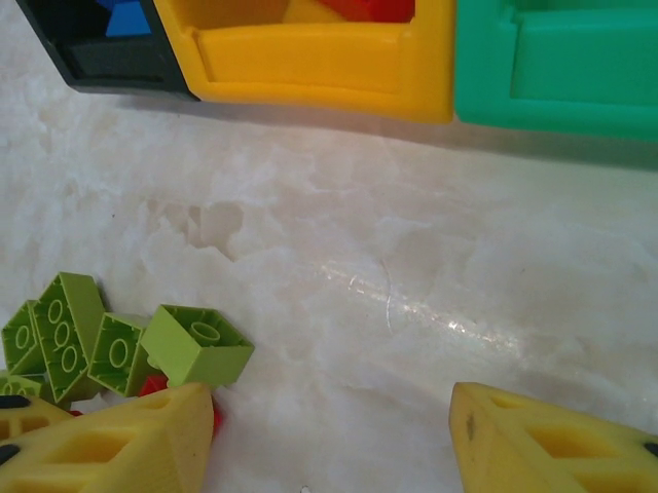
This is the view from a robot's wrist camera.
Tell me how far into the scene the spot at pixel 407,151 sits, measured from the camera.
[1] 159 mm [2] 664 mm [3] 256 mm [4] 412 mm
[1]
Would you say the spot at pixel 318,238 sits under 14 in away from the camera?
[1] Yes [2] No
[1]
